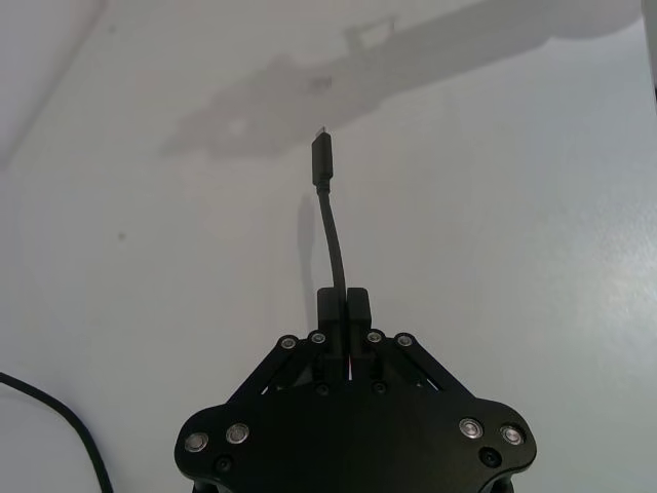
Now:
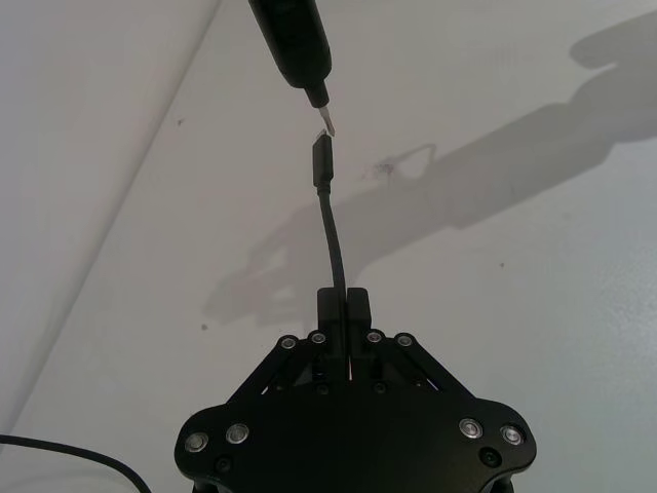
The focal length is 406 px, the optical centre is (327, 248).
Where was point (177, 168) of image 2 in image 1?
[108, 77]
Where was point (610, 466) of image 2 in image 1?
[508, 355]
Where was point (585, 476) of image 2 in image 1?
[485, 364]
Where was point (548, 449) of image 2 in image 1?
[455, 341]
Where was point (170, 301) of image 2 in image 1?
[88, 207]
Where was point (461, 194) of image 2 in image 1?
[399, 110]
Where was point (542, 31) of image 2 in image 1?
out of view
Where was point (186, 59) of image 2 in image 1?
out of view
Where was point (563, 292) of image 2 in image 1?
[486, 202]
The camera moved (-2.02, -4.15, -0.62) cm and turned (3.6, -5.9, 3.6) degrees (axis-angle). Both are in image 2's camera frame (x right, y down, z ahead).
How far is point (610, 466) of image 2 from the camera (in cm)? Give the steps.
In image 1: (508, 355)
Lens distortion: small
Corrected for the turn = (508, 355) rotated by (-3.6, 5.9, -3.6) degrees = (573, 376)
Shift in y = 376 − 466 = -90 px
Pixels from centre = 376 − 248 = 128 px
Depth = (focal length × move down − pixels from centre × move ahead) / shift = (406 × (-4.15) − 128 × (-0.62)) / (-90) = (-1684.9 − (-79.36)) / (-90) = -1605.54 / (-90) = 17.8 cm
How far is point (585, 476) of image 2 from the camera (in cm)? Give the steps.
In image 1: (485, 364)
Lens distortion: small
Corrected for the turn = (485, 364) rotated by (-3.6, 5.9, -3.6) degrees = (548, 386)
Shift in y = 386 − 476 = -90 px
Pixels from centre = 386 − 248 = 138 px
Depth = (focal length × move down − pixels from centre × move ahead) / shift = (406 × (-4.15) − 138 × (-0.62)) / (-90) = (-1684.9 − (-85.56)) / (-90) = -1599.34 / (-90) = 17.8 cm
